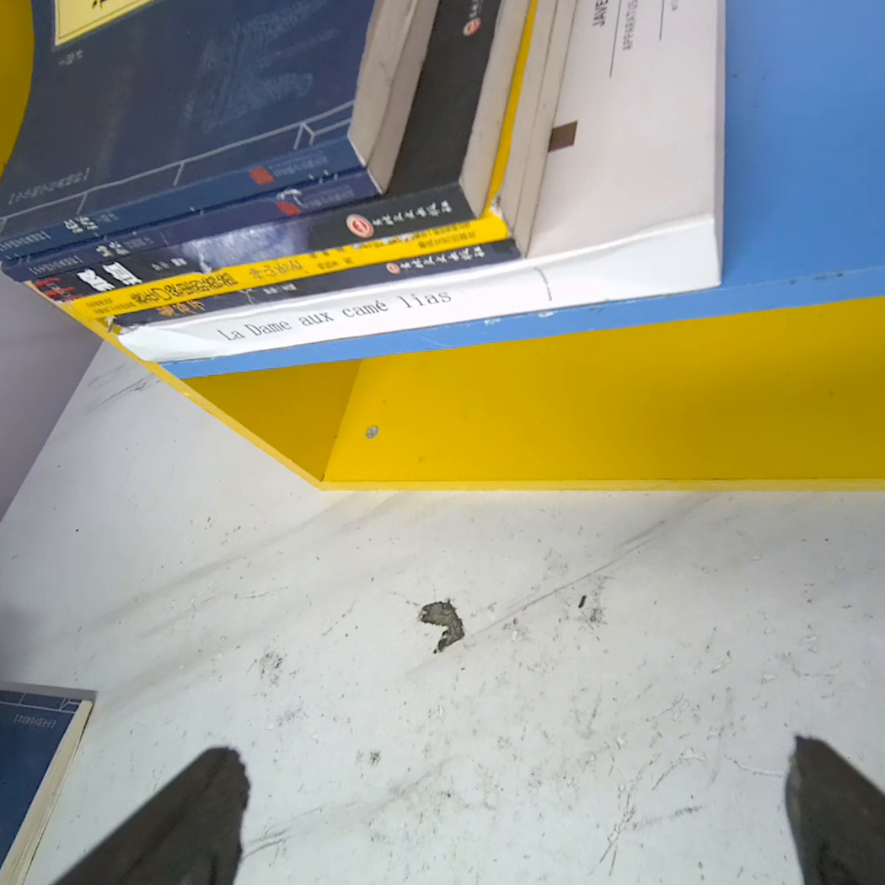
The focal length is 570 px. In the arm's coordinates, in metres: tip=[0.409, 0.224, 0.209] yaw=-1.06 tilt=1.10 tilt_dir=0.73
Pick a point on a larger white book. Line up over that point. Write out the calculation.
Larger white book: at (630, 198)
Spot straight below the gripper: (681, 819)
Error right in the picture ≈ 0.037 m, after correcting for the viewing angle (in raw pixels, the point is left of the landing spot)
Error up in the picture ≈ 0.149 m
Picture right, in the arm's axes = (cos(yaw), sin(yaw)) = (cos(-1.06), sin(-1.06)) = (0.489, -0.872)
Picture up, in the arm's axes = (-sin(yaw), cos(yaw)) = (0.872, 0.489)
Move = error right × picture right + error up × picture up = 0.037 × (0.489, -0.872) + 0.149 × (0.872, 0.489) = (0.148, 0.041) m
New position = tip + move = (0.409, 0.224) + (0.148, 0.041) = (0.557, 0.265) m
Length of the move = √(0.148² + 0.041²) = 0.154 m
Lined up to begin with (within 0.02 m)? 0.154 ≥ 0.02, so no
